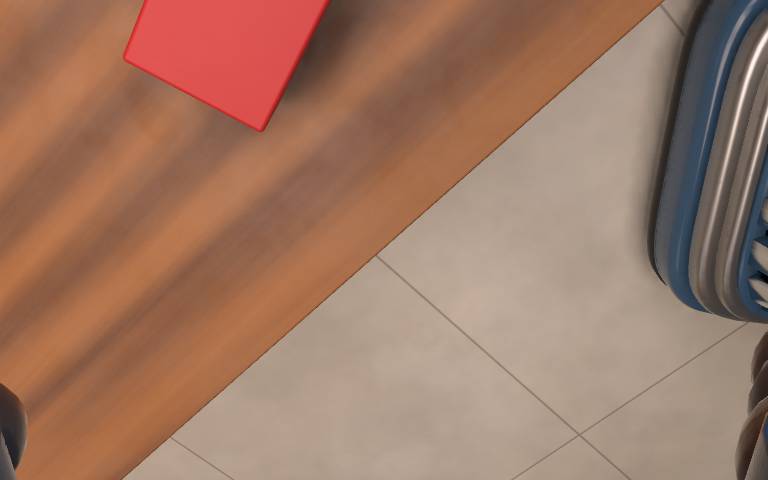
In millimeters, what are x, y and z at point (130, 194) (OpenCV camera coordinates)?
(-127, -23, 341)

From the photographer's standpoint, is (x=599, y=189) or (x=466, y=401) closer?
(x=599, y=189)

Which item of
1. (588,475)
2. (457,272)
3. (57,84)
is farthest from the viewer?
(588,475)

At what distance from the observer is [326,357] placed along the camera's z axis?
51.44 inches

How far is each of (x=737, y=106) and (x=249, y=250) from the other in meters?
0.780

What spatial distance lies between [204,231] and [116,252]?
0.161 ft

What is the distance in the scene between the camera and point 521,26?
302 mm

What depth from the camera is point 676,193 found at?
102.2cm

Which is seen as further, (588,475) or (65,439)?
(588,475)

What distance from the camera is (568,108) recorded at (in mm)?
1082

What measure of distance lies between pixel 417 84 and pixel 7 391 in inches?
9.20

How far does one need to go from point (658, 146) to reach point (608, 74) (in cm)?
15.2

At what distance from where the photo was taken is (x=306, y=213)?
0.345m

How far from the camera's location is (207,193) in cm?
34.0

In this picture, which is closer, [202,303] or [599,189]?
[202,303]

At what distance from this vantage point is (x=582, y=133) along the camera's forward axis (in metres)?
1.100

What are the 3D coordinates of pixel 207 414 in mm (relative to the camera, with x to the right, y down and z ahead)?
(-355, 351, 1374)

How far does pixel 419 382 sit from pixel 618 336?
0.386 m

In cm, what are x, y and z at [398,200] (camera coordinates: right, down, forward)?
(0.7, -2.0, 34.1)

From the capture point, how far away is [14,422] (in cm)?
11.5

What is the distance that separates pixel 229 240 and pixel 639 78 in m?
0.888

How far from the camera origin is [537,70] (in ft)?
1.019

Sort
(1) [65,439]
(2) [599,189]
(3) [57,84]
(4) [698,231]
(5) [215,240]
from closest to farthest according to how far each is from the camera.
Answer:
(3) [57,84], (5) [215,240], (1) [65,439], (4) [698,231], (2) [599,189]
